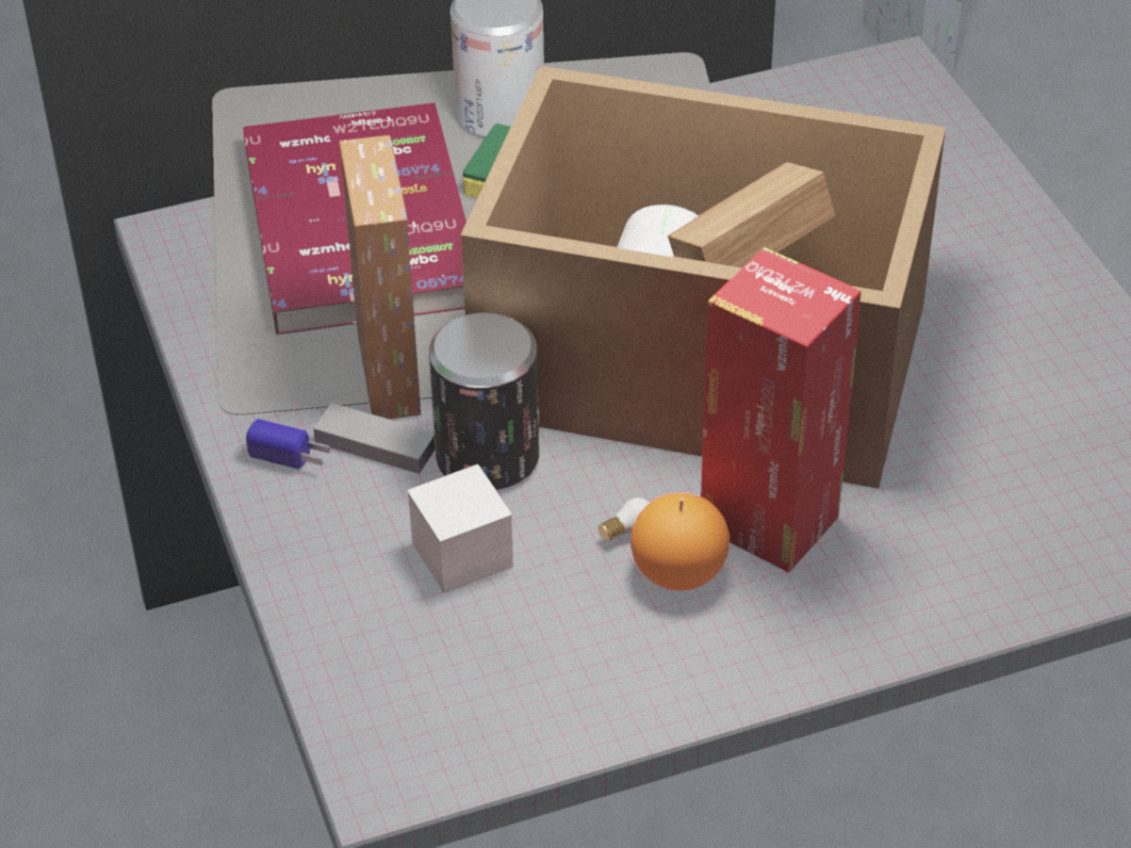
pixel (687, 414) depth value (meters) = 1.69
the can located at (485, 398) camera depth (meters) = 1.63
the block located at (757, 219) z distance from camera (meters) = 1.67
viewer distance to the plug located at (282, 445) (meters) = 1.70
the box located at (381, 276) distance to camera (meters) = 1.65
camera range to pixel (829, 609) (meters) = 1.61
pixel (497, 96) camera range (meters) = 1.95
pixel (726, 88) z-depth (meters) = 2.03
